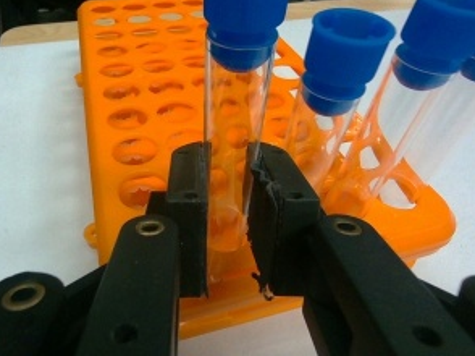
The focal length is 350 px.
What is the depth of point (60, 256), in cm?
16.2
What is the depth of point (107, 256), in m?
0.095
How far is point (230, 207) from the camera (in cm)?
8.7
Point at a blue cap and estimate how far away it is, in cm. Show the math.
Position in the image: (351, 34)
Opposite edges: (309, 44), (372, 76)
Apparent size = √((372 - 309)² + (76 - 44)²) = 71 px
Actual size ≈ 1.5 cm
Distance from the camera = focal length · actual size / apparent size = 350 · 1.5 / 71 = 7.4 cm
